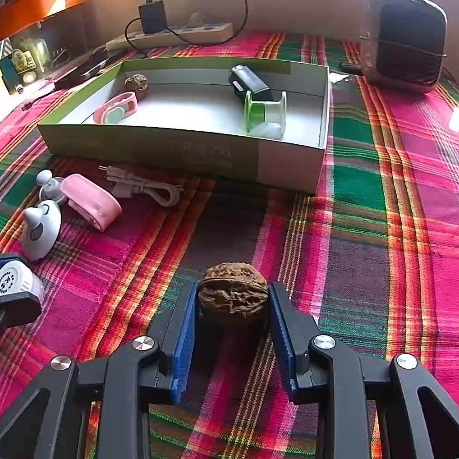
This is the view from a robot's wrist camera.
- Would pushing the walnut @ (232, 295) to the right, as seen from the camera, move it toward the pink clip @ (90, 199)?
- no
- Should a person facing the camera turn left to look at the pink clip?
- no
